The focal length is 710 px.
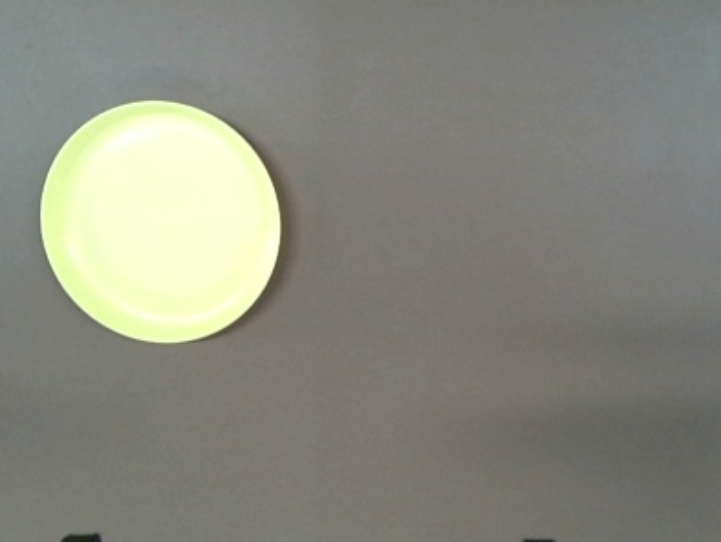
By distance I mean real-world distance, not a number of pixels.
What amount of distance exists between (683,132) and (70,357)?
0.51 m

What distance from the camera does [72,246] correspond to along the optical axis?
556mm

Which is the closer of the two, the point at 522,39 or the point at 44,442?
the point at 522,39

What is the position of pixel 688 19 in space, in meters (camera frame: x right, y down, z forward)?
(0.245, -0.187, 0.530)

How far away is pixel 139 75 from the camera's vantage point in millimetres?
547

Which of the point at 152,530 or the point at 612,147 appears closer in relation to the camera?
the point at 612,147

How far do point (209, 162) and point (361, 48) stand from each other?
0.472 ft

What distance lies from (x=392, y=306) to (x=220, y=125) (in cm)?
19.1

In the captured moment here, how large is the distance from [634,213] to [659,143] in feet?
0.18

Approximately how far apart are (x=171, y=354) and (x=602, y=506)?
1.229ft

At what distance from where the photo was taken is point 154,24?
1.780 ft

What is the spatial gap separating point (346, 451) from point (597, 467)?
20.5cm

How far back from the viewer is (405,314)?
56.1 cm

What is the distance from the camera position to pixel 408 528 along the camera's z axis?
0.58 metres

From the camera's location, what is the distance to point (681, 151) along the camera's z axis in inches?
21.27

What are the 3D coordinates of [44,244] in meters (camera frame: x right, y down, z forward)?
(-0.250, -0.021, 0.563)

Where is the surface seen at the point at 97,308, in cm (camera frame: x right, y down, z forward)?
(-20.6, 3.0, 55.7)

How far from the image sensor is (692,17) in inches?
20.84

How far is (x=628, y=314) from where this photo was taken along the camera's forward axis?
555 mm

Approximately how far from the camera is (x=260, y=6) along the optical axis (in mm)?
538

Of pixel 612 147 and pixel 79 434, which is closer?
pixel 612 147
